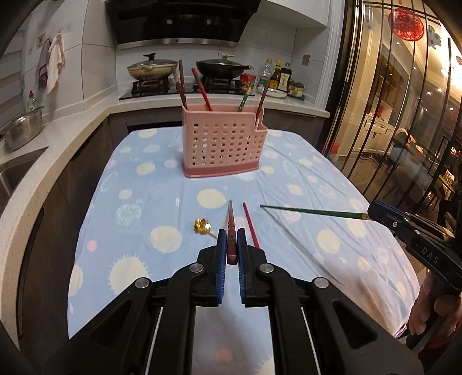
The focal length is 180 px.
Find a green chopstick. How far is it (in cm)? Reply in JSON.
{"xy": [348, 215], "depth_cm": 17.1}
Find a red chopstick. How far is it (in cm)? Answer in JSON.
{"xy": [195, 71], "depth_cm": 30.0}
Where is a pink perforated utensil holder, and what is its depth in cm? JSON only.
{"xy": [222, 142], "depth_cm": 34.6}
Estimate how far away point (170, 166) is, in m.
0.40
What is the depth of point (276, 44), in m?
1.11
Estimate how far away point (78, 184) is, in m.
0.41
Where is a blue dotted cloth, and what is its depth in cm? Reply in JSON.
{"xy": [137, 231], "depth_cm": 25.1}
